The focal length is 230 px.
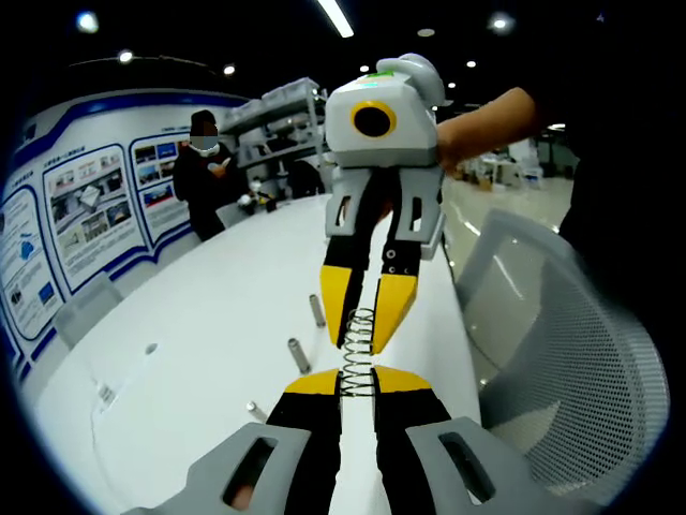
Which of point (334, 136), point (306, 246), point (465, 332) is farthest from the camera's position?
point (306, 246)

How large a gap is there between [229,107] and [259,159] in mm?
1343

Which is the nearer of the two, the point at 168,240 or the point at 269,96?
the point at 168,240

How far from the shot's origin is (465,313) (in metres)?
0.35

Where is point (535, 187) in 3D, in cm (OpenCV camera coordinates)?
(414.8, -169.5, 360.9)

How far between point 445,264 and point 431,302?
5.48 inches

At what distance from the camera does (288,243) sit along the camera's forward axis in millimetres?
784

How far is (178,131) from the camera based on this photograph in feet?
5.50

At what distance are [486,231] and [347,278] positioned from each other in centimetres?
32.3

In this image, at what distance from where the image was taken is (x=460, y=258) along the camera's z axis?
6.286 ft

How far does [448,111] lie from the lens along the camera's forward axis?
4.44 metres

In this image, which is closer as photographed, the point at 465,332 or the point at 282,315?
the point at 465,332

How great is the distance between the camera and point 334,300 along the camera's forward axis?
133 mm

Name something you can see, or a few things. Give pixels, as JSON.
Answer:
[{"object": "spring", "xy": [359, 348]}, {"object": "mesh chair", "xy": [557, 323]}]

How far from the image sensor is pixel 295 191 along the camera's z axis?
7.425ft

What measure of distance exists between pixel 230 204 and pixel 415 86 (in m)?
1.58

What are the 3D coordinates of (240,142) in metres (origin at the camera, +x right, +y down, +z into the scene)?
(-1.565, -1.733, 2.657)

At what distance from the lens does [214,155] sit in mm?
1243
